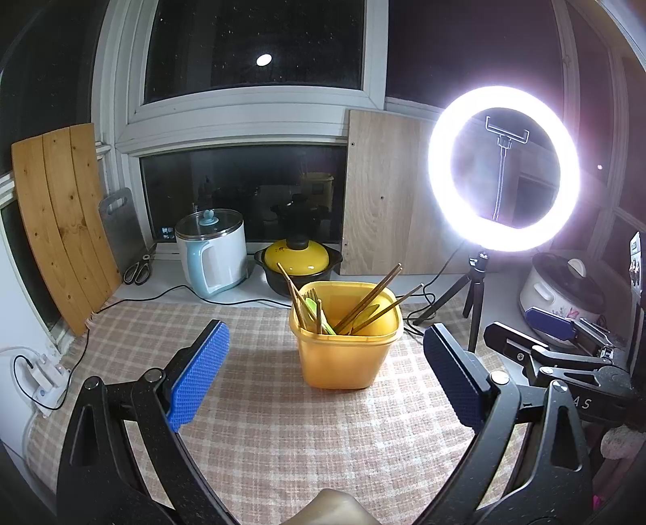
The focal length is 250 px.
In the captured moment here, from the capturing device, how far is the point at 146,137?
1.545 ft

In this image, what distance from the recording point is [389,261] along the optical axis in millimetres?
636

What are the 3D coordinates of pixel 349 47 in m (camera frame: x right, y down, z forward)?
(0.062, -0.502, 0.442)

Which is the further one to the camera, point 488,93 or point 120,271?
point 120,271

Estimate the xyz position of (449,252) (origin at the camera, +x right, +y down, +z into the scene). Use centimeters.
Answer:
(35.7, -1.0, 64.0)

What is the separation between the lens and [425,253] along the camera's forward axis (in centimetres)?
63.5

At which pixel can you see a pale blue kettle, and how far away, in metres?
(212,250), 0.481 metres

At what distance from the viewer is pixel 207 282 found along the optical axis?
19.37 inches

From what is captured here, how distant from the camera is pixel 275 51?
1.430 ft

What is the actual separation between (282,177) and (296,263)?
0.866ft

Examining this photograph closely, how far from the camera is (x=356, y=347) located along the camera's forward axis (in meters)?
0.28

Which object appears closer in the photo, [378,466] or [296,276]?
[378,466]

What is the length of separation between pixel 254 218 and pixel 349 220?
27.6 cm

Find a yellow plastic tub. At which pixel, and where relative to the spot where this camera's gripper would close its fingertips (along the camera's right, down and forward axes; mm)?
(347, 355), offset (29, 90, 161)

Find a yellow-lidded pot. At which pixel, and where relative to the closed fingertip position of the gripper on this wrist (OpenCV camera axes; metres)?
(298, 258), offset (-0.051, -0.028, 0.386)

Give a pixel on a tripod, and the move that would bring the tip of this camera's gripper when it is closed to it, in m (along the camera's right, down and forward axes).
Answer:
[503, 170], offset (0.271, -0.163, 0.157)

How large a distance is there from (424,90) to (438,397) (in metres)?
0.71

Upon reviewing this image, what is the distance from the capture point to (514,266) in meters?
0.73

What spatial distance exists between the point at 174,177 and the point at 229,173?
0.17 meters

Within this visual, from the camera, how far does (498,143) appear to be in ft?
0.89

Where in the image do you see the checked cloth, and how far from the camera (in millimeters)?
(258, 435), 270 millimeters

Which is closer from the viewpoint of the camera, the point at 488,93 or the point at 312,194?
the point at 488,93
